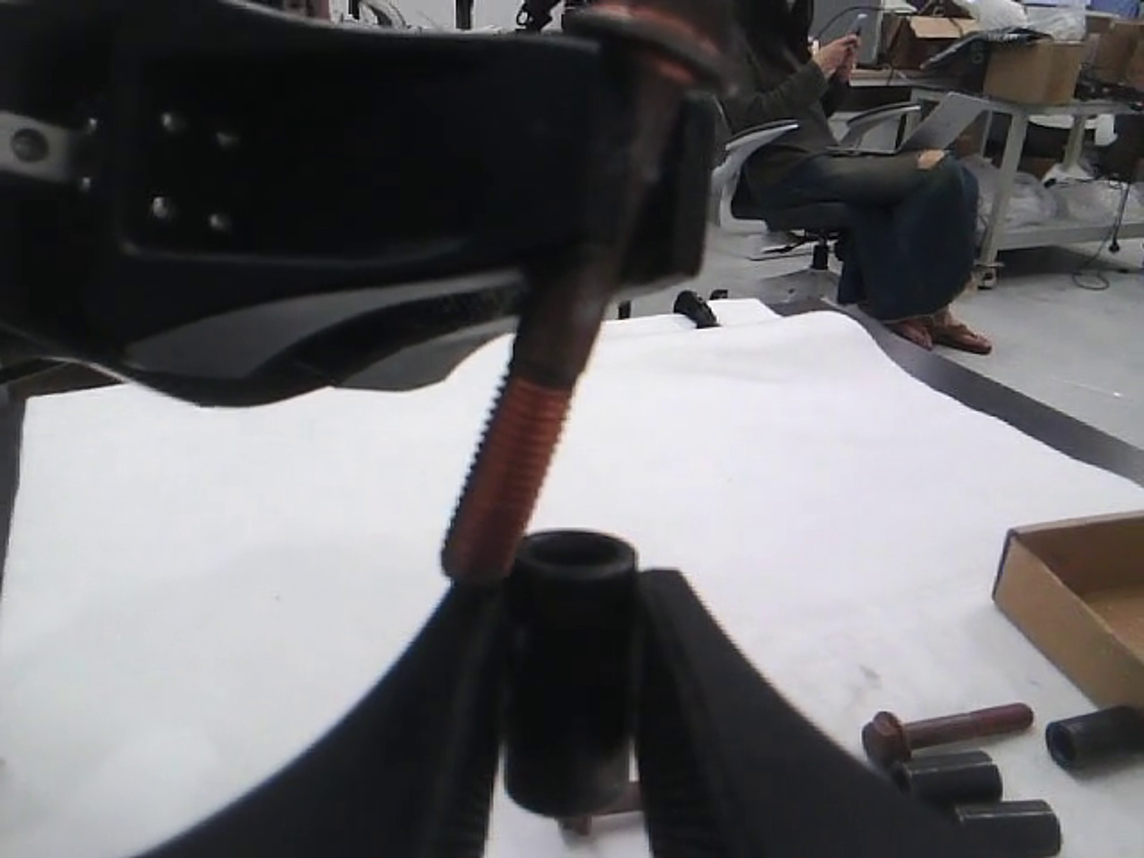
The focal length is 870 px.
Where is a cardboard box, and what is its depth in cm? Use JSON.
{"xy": [1046, 567], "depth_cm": 38.8}
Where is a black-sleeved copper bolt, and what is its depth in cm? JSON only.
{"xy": [891, 740], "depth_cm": 32.7}
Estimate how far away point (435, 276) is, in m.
0.10
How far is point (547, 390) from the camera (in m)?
0.10
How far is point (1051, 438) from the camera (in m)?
0.59
